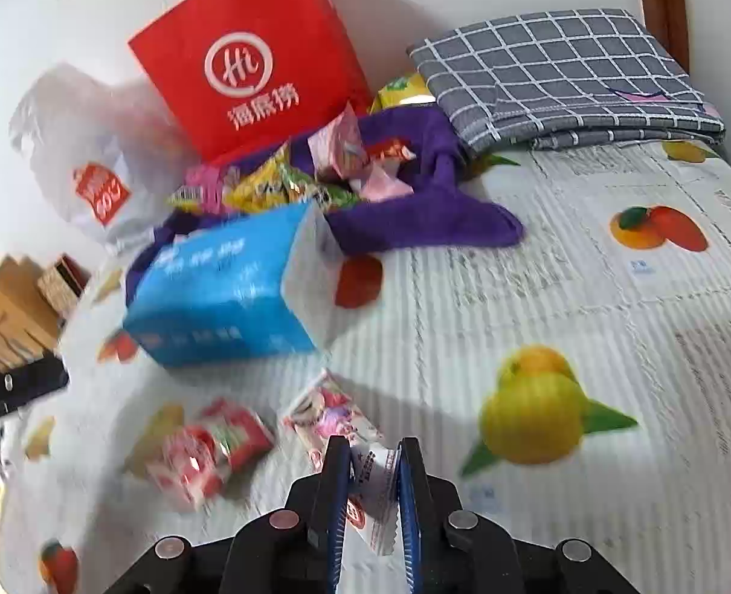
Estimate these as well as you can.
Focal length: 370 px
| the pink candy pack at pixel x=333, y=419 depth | 0.158 m |
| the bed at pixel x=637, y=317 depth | 0.167 m |
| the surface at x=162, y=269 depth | 0.257 m |
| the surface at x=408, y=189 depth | 0.283 m |
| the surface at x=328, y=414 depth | 0.162 m |
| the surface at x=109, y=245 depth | 0.516 m |
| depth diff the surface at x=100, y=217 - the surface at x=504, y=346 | 0.275 m |
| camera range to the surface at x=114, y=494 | 0.200 m |
